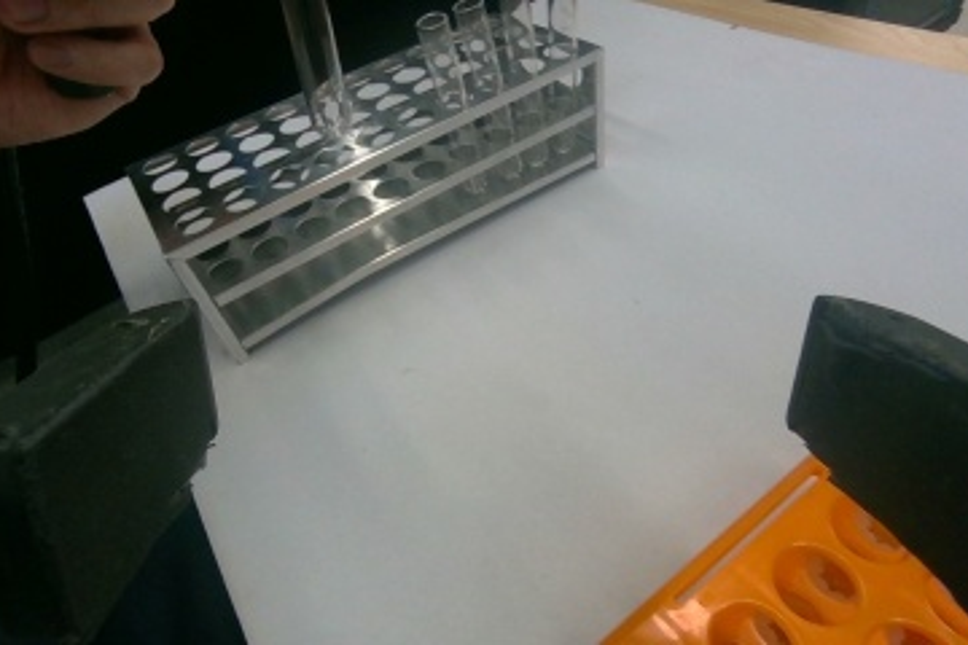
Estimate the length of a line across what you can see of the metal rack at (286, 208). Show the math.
Actual span ≈ 24.1 cm
Edges: (175, 268), (601, 56)
Span in pixels = √((601 − 175)² + (268 − 56)²) = 476 px
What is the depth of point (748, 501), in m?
0.203
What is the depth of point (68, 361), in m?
0.067
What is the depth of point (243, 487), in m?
0.243
